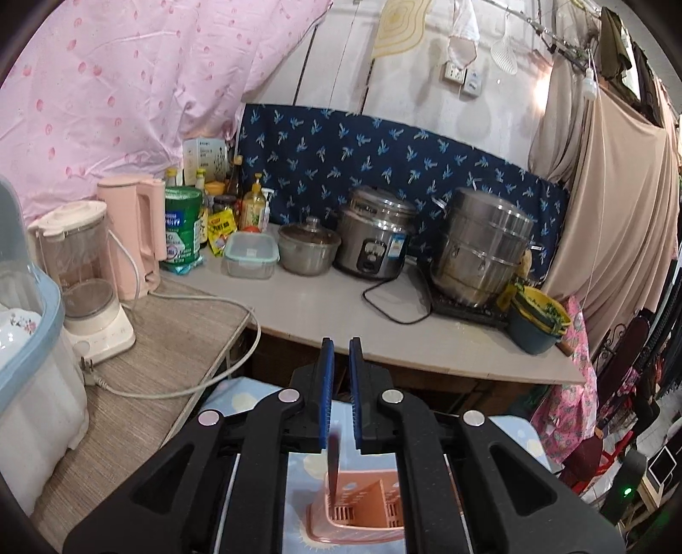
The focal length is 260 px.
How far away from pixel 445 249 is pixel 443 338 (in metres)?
0.263

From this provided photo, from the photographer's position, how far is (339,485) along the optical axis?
207mm

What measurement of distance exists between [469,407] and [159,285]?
1.023 m

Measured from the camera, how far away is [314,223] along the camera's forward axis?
751 millimetres

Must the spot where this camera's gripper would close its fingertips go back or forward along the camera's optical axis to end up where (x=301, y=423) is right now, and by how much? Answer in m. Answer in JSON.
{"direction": "back", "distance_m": 0.060}

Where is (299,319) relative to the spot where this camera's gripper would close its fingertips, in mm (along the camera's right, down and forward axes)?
(-95, 63, 444)

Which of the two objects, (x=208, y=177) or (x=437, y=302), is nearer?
(x=437, y=302)

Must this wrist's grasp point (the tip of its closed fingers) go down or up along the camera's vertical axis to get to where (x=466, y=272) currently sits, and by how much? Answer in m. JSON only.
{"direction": "up", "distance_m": 0.045}

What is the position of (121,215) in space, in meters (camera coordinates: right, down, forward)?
(-0.398, -0.109, 0.339)

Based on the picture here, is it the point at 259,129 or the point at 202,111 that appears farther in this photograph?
the point at 259,129

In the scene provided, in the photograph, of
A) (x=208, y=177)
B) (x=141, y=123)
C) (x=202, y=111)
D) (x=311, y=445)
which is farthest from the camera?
(x=208, y=177)

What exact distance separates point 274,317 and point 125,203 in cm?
39.5

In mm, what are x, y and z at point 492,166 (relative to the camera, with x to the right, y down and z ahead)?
(597, -437, 853)

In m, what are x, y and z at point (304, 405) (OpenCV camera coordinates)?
(-0.012, 0.042, 0.078)

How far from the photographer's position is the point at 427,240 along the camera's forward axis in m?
1.070

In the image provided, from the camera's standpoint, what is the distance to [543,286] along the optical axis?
0.895 metres

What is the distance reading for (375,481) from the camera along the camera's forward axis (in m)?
0.211

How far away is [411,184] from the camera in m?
0.933

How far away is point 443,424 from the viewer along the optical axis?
70 millimetres

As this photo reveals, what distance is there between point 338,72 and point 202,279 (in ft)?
3.157

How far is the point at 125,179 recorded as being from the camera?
13.25 inches

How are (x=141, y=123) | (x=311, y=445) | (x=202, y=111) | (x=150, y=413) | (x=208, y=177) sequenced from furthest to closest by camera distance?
(x=208, y=177) → (x=202, y=111) → (x=141, y=123) → (x=150, y=413) → (x=311, y=445)

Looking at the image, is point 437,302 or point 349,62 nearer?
point 437,302

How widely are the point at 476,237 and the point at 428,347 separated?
323 millimetres

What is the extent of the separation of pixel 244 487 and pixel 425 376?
738 mm

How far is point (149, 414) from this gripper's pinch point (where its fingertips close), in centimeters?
32.1

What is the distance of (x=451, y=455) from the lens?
62mm
